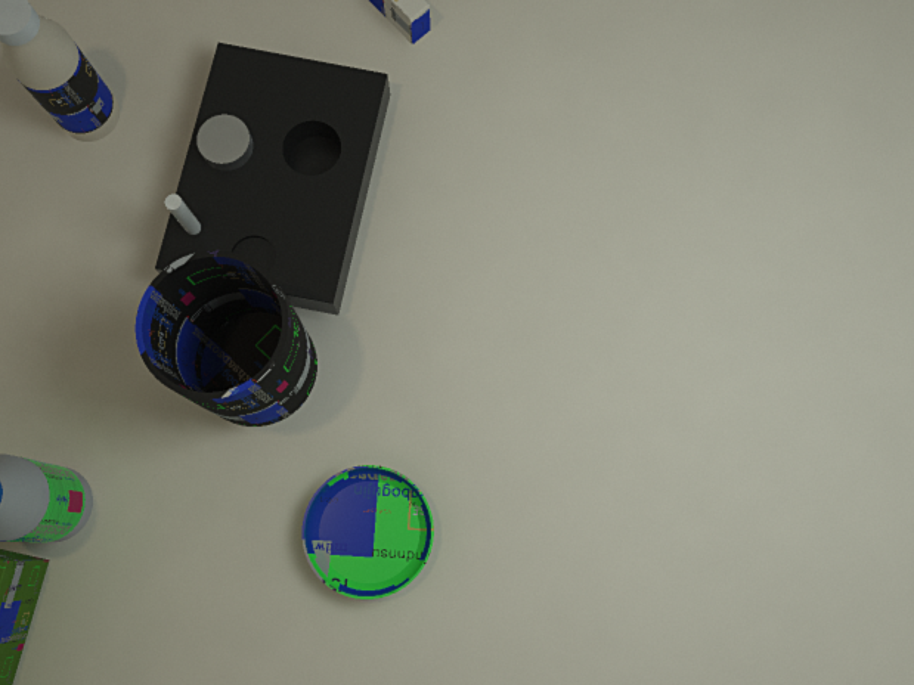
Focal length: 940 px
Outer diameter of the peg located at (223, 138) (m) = 0.038
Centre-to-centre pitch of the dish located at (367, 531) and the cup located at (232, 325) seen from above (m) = 0.148
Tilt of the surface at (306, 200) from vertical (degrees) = 90
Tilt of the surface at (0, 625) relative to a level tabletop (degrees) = 90
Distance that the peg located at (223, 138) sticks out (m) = 0.013
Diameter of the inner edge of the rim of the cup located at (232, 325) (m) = 0.084
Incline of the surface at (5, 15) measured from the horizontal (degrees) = 0
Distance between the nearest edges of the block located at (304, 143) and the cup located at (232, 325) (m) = 0.005
